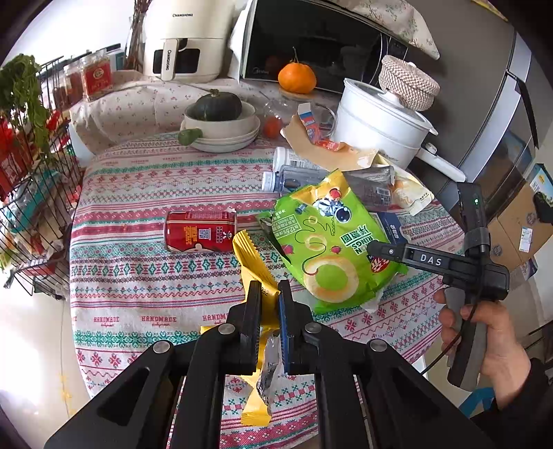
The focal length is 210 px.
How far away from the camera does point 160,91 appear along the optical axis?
0.389 meters

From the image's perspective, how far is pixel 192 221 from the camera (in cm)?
22.7

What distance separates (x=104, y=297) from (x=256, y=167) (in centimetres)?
33.2

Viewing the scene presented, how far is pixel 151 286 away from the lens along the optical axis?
0.710 feet

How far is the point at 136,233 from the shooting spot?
25.5cm

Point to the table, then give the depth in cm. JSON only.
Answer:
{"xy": [132, 276], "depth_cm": 21.6}

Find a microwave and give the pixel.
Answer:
(310,37)

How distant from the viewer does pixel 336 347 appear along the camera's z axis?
6.3 centimetres

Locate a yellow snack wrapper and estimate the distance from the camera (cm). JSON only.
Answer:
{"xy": [253, 262], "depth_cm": 13.2}

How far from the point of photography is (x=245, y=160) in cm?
39.6

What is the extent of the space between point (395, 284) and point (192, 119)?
44.9 centimetres

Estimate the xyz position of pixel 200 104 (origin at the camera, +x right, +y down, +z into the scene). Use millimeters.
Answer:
(-138, -255, 346)

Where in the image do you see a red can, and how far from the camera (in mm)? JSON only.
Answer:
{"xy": [200, 230], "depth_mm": 227}

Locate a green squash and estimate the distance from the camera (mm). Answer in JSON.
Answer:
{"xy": [217, 117], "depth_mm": 356}

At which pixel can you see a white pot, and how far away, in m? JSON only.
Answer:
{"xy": [380, 124], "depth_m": 0.332}

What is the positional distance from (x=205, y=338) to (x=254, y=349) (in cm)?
1.8

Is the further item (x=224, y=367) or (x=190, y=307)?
(x=190, y=307)

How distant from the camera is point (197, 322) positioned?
20.7 centimetres

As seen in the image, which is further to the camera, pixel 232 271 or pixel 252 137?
pixel 252 137

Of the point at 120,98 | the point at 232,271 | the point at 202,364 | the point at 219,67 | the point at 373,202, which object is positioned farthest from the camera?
the point at 219,67

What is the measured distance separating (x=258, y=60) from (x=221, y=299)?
0.492 m

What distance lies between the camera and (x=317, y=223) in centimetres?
27.1

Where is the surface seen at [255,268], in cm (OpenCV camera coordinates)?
(-0.9, 2.2, 12.9)
